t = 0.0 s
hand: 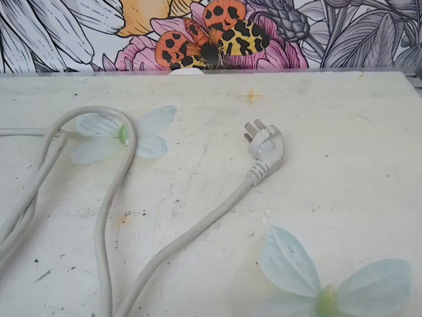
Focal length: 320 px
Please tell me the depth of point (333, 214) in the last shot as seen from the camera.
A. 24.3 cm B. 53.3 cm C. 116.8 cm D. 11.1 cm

A.

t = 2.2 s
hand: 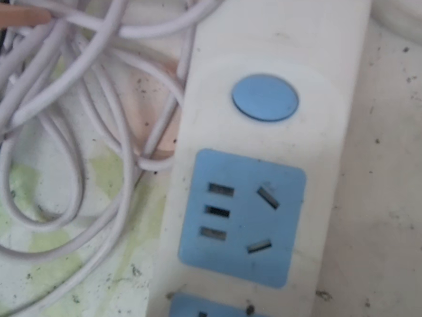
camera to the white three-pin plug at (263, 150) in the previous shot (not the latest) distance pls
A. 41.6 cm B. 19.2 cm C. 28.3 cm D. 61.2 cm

C.

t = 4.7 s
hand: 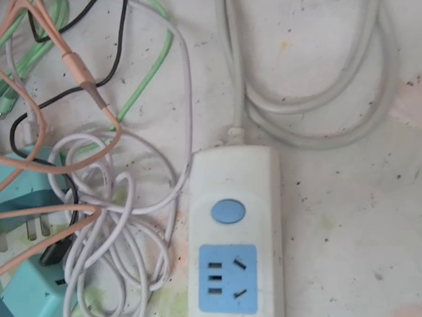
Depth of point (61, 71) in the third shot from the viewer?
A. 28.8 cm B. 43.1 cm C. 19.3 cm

A.

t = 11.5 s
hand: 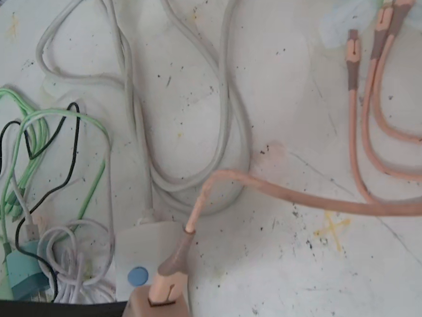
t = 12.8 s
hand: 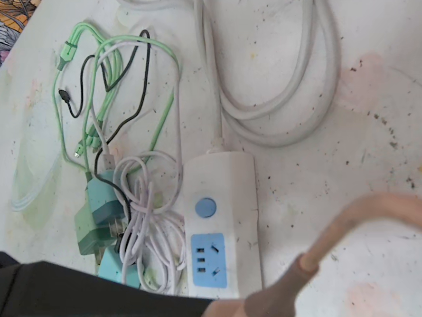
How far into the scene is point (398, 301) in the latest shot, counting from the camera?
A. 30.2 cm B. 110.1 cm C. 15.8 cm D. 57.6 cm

C.

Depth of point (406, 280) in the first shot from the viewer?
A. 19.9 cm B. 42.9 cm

A.

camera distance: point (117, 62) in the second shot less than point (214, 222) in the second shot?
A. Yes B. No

B.

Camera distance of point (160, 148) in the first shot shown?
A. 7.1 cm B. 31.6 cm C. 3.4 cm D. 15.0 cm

B.

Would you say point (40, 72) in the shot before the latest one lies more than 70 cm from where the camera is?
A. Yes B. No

B.

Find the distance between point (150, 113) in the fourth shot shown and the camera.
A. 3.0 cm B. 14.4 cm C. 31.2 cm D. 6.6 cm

C.

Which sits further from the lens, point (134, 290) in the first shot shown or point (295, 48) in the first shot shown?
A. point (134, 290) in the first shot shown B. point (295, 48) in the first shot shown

B.

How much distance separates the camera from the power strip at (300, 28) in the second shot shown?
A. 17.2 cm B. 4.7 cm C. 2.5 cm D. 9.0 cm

D.

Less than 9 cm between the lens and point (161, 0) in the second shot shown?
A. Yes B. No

B.

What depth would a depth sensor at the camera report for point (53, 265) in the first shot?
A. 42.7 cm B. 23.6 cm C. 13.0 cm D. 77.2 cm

B.

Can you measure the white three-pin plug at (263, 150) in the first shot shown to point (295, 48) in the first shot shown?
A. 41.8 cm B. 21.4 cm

B.

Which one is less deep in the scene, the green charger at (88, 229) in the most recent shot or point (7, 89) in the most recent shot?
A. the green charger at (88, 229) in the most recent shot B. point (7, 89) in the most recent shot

A.

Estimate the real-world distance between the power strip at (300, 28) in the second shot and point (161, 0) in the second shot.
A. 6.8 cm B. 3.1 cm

A.

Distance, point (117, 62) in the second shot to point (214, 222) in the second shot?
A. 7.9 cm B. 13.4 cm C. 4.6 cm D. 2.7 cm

A.

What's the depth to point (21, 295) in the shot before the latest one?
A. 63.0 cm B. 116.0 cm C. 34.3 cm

C.

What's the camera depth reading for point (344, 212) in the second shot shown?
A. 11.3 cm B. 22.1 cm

A.

